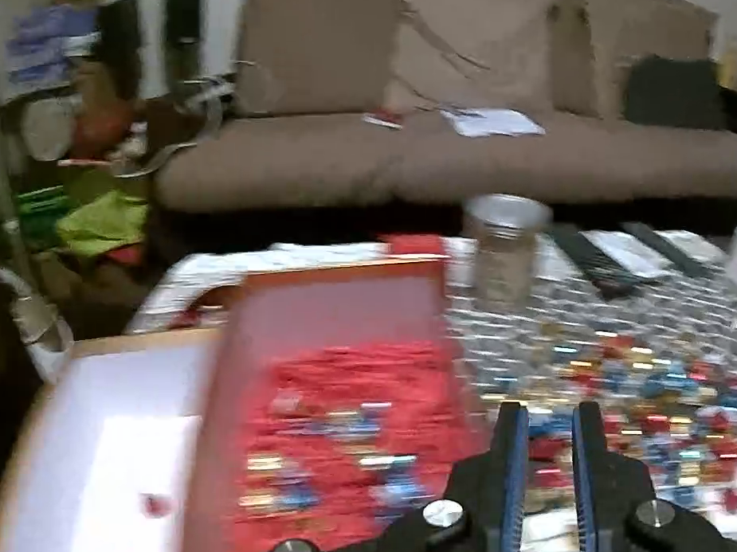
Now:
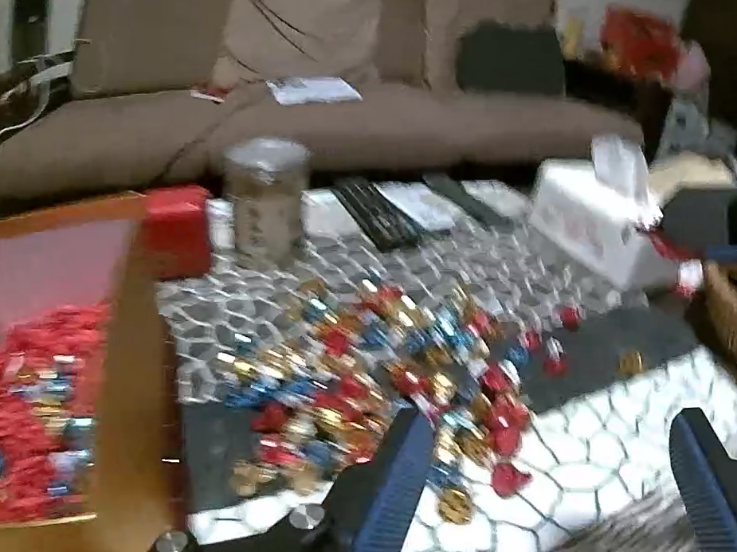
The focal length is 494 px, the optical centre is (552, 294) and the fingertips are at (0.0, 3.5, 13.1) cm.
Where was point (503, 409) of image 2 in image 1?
[730, 445]
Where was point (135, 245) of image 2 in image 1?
[436, 301]
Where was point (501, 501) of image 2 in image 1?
[726, 518]
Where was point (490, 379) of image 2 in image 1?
[718, 419]
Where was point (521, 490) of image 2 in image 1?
out of view
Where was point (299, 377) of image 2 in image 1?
[564, 414]
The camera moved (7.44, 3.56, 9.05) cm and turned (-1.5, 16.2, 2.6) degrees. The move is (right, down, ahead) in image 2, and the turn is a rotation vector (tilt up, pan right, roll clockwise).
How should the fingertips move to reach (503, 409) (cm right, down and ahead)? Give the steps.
In image 1: (730, 445)
Lens distortion: too large to triangulate
Estimated depth ≈ 32.6 cm
Right of the camera ≈ -3.3 cm
Down from the camera ≈ 7.8 cm
From the fingertips = (right, down, depth) − fingertips = (-3.3, 7.8, 32.6) − (0.0, 3.5, 13.1) = (-3.3, 4.3, 19.5) cm
Between the fingers? no
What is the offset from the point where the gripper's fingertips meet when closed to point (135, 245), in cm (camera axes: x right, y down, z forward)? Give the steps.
In image 1: (436, 301)
Lens distortion: too large to triangulate
Estimated depth ≈ 20.8 cm
Right of the camera ≈ -24.2 cm
Down from the camera ≈ -2.8 cm
From the fingertips = (right, down, depth) − fingertips = (-24.2, -2.8, 20.8) − (0.0, 3.5, 13.1) = (-24.2, -6.3, 7.7) cm
Between the fingers? no
